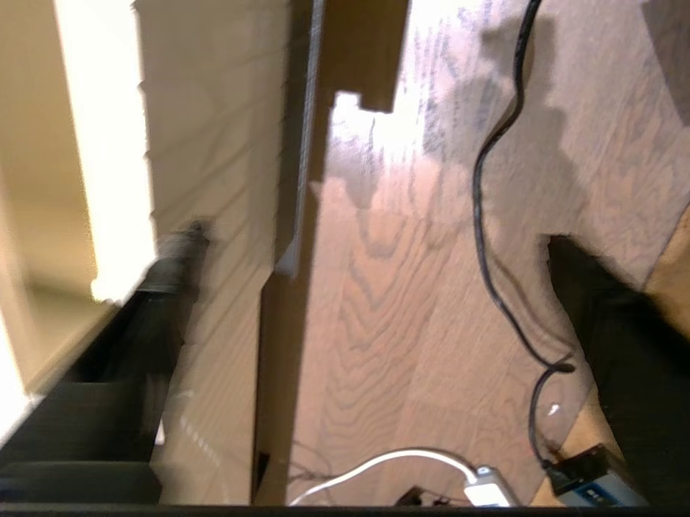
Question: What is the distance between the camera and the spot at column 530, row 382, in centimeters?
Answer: 66.3 centimeters or so.

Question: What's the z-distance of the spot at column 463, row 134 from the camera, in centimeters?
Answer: Approximately 52.5 centimeters.

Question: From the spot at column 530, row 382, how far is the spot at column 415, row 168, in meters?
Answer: I'd say 0.349 meters.

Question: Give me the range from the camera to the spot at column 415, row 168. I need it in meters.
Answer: 0.552 meters.

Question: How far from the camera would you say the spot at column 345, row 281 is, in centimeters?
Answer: I'd say 64.0 centimeters.

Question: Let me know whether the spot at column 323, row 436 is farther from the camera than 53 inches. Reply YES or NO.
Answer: NO

